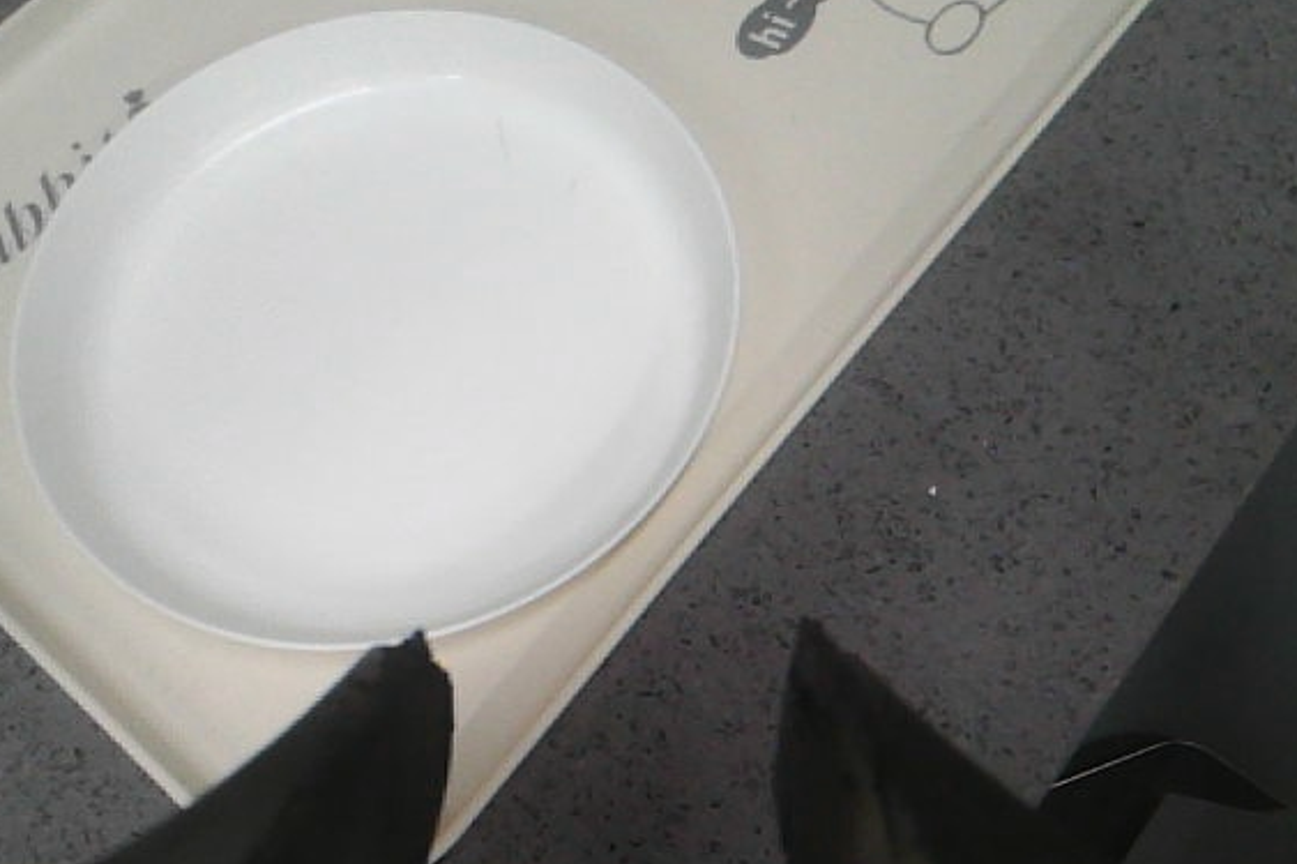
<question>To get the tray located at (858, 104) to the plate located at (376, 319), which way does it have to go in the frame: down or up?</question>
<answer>down</answer>
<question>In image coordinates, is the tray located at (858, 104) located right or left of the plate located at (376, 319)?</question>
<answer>right</answer>
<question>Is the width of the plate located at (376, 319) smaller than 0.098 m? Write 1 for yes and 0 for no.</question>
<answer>0</answer>
